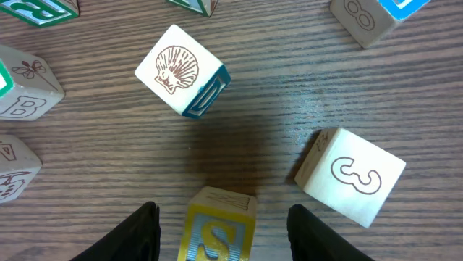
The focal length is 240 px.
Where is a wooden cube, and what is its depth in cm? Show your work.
Position in the image: (348, 175)
Opposite edges: (329, 207), (367, 141)
Span in pixels = √((367 − 329)² + (207 − 141)²) = 76 px
Physical span ≈ 3.0 cm
Depth = focal length × physical span / span in pixels = 240 × 3.0 / 76 = 9.5 cm
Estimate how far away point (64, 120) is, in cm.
14.7
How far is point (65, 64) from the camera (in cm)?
14.8
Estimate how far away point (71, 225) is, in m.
0.145
